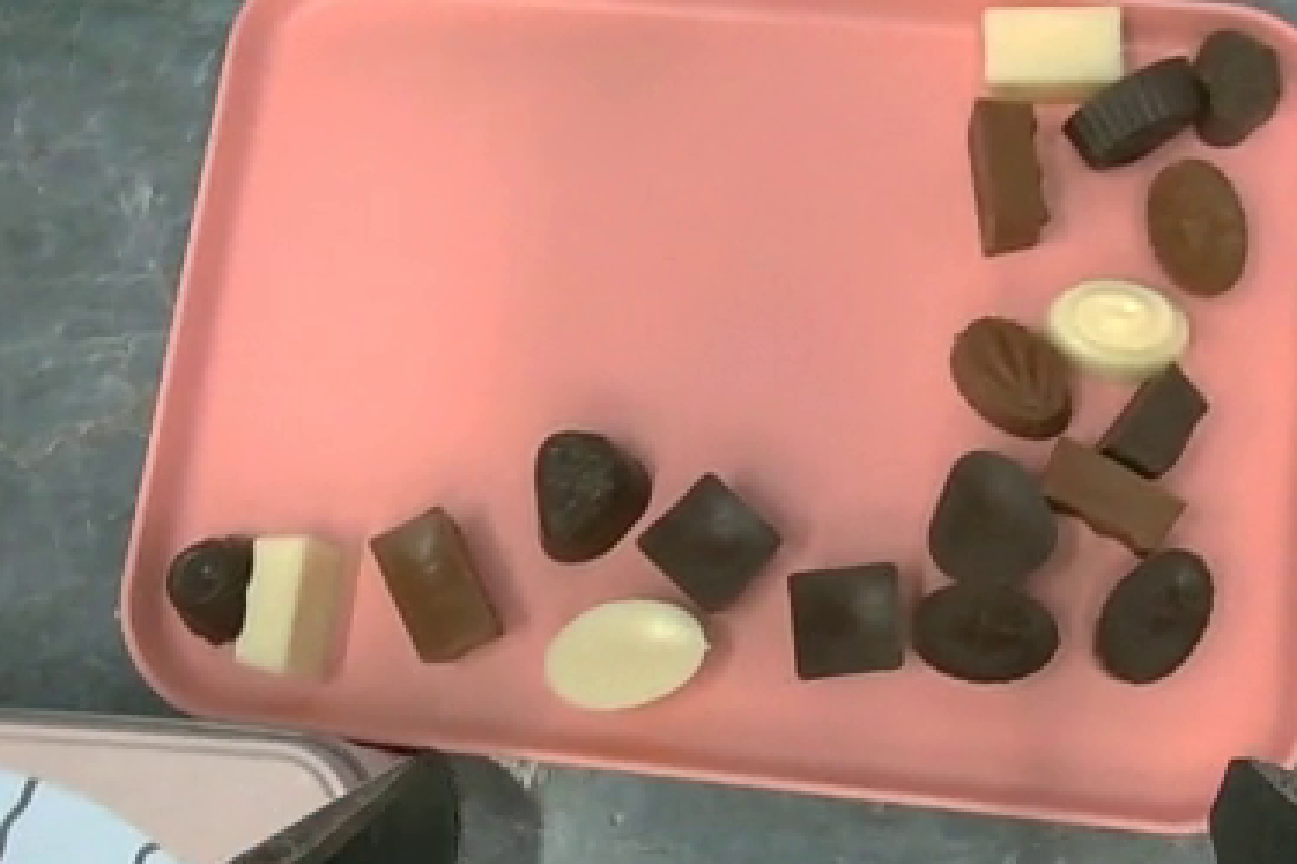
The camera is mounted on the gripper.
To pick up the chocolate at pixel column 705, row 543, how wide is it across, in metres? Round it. Around 0.03 m.
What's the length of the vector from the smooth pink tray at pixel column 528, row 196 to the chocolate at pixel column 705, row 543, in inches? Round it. Around 5 in.
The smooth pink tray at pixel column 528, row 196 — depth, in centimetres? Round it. Around 37 cm.
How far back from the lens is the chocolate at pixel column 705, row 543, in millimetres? Around 340 mm.
